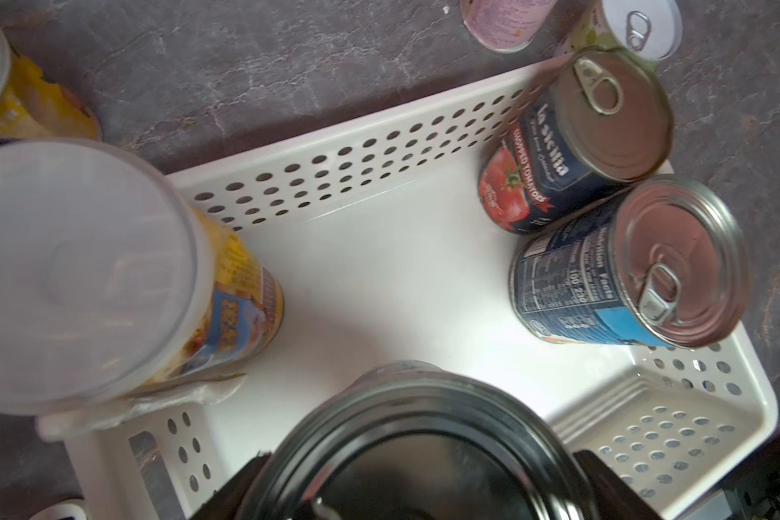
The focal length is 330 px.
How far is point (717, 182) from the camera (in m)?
0.340
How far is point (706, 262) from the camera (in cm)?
17.8
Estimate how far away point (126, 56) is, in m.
0.227
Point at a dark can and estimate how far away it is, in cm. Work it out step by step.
Position in the image: (589, 138)
Edge pixels: (530, 105), (618, 190)
Apparent span = sqrt((618 - 530)^2 + (190 - 105)^2) = 122 px
True span: about 6.6 cm
Depth = focal length * true span / apparent span = 330 * 6.6 / 122 = 17.9 cm
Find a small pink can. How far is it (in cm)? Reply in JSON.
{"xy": [504, 15], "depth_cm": 26.6}
